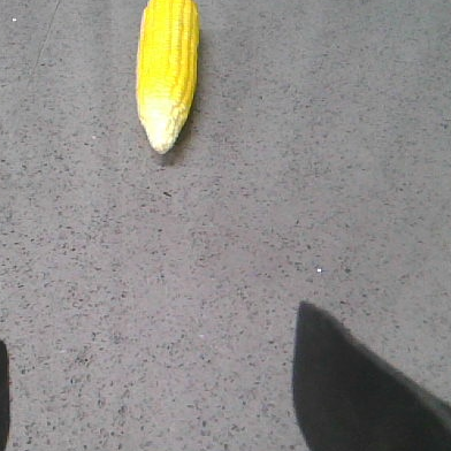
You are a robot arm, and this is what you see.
Q: fingers -> the corn: lateral, vertical, depth? Use inches.
A: 0.5 inches right, 1.8 inches up, 14.7 inches forward.
